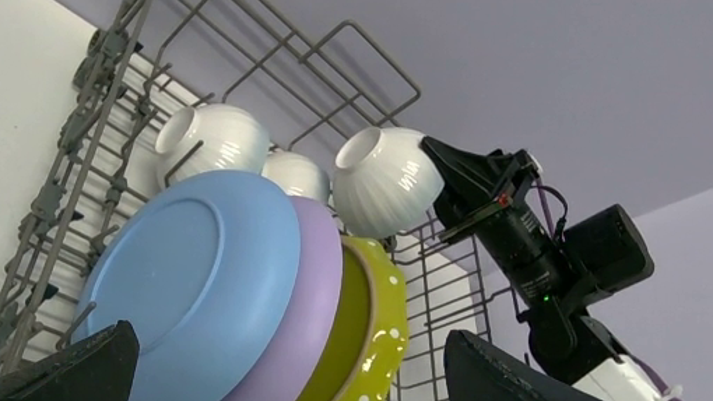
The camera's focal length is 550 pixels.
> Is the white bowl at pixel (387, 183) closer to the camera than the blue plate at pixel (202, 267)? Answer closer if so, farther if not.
farther
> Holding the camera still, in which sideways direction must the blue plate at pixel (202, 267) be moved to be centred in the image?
right
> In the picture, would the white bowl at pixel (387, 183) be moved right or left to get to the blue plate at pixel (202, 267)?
left
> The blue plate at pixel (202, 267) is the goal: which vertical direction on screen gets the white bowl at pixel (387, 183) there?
down
